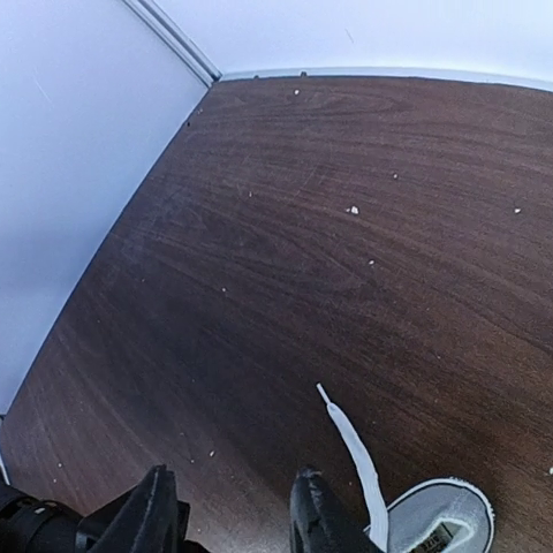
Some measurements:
(1) Are my fingertips within 22cm of the shoe?
Solution: yes
